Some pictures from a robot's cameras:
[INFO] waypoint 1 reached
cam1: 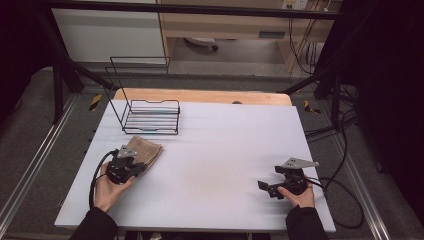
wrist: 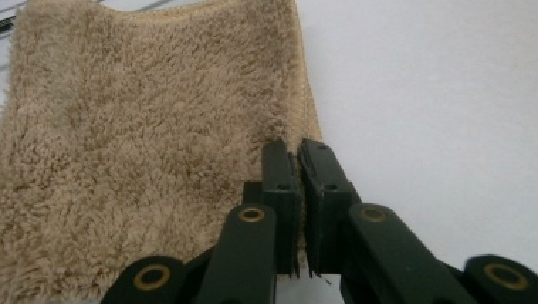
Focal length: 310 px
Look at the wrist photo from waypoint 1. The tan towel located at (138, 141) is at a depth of 4.9in.
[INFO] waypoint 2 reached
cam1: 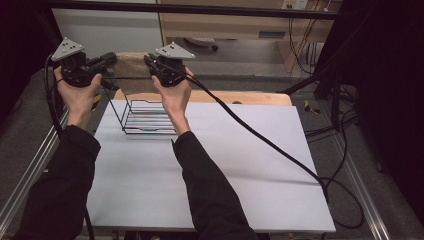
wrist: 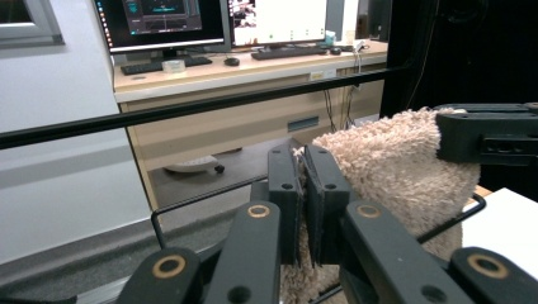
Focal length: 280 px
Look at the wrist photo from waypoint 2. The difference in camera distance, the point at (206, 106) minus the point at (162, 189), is -29.2in.
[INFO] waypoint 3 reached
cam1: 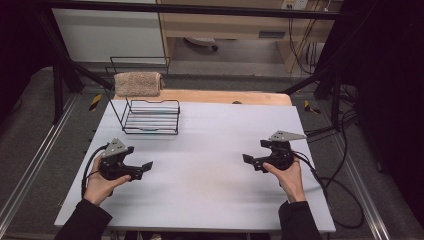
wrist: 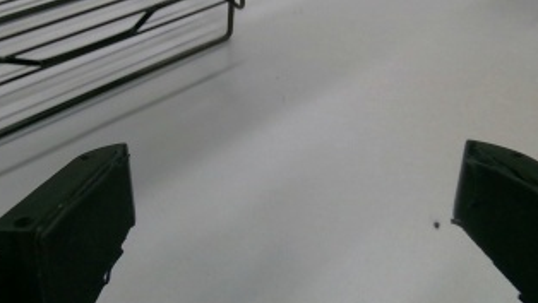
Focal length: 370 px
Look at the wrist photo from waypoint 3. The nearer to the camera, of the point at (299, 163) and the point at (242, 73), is the point at (299, 163).
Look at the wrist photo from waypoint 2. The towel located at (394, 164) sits 5.5in from the camera.
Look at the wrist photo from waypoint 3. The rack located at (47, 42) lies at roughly 9.8in from the camera.
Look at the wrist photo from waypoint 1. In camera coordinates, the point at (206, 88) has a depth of 5.5in.
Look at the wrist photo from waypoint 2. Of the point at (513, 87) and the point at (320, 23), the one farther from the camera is the point at (320, 23).
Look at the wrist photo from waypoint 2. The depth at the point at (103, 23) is 51.3in.
